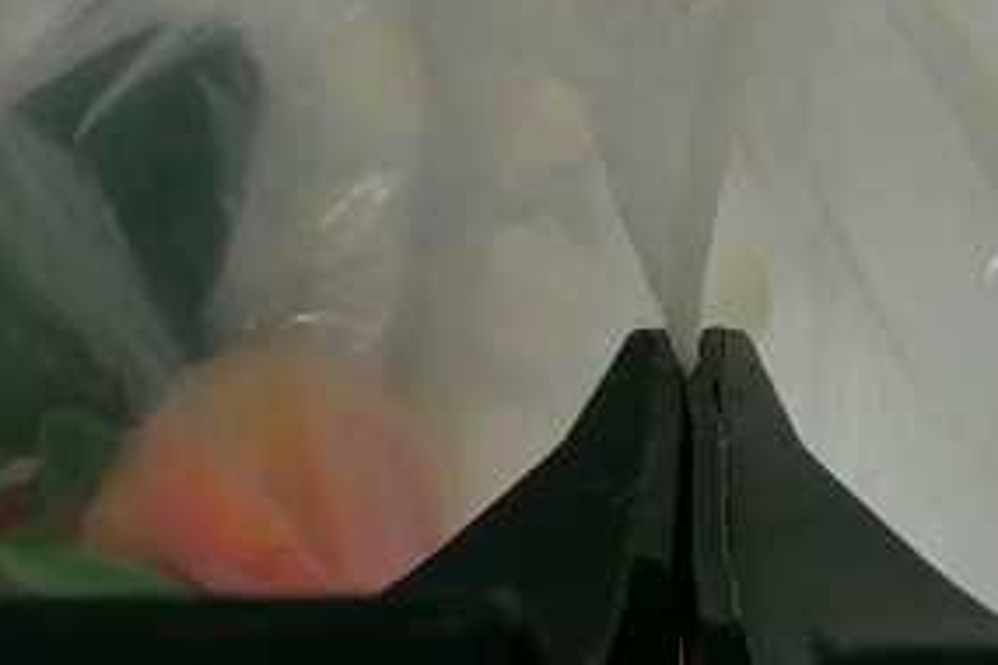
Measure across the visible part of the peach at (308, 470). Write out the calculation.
True span ≈ 7.5 cm
Opposite edges: (117, 470), (439, 470)
Apparent span = 439 - 117 = 322 px
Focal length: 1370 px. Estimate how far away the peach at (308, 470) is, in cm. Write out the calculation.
Distance from the camera = focal length × true span / apparent span = 1370 × 7.5 / 322 = 31.9 cm
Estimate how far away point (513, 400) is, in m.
0.346
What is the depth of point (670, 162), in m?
0.361
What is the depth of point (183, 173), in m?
0.322
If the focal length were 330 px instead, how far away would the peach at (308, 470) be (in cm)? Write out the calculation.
Distance from the camera = focal length × true span / apparent span = 330 × 7.5 / 322 = 7.7 cm
